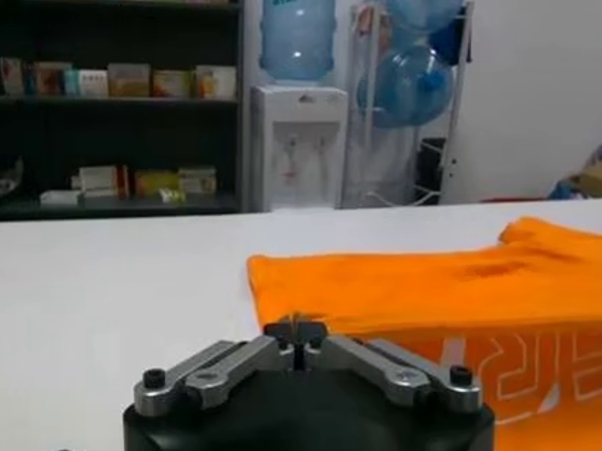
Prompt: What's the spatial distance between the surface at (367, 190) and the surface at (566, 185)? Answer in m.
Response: 0.93 m

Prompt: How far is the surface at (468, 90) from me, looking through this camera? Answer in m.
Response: 2.11 m

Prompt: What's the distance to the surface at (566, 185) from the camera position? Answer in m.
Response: 2.21 m

